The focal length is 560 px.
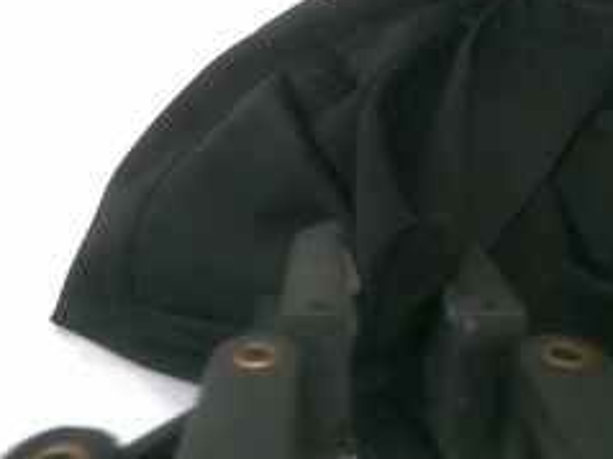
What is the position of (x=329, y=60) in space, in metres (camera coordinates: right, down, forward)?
(0.007, -0.053, 0.175)

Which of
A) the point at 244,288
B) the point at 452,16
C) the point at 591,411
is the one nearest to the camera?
the point at 591,411

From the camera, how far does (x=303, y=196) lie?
147mm

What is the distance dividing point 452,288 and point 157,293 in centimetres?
8.4

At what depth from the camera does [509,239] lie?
0.16 metres

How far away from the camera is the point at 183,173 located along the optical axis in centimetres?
15.9

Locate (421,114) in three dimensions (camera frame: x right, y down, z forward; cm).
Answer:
(3.2, -3.2, 15.4)

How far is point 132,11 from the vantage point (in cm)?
22.4

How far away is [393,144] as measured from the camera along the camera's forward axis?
0.14 meters

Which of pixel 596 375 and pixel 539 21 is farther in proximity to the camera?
pixel 539 21

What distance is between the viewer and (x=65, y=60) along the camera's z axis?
20.6cm

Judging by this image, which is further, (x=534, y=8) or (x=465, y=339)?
(x=534, y=8)

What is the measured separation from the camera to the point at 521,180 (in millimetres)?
164

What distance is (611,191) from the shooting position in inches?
6.63

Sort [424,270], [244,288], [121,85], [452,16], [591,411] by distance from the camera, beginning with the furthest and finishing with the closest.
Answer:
[121,85] → [452,16] → [244,288] → [424,270] → [591,411]

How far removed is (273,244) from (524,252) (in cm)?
7.5

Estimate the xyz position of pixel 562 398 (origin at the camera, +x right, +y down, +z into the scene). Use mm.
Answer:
(29, 19, 62)

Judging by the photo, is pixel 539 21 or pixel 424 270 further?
pixel 539 21

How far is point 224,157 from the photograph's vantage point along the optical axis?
15.9cm

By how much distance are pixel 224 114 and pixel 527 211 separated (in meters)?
0.10

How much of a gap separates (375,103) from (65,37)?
0.13 m

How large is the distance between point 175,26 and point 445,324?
183 mm

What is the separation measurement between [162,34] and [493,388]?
191 mm
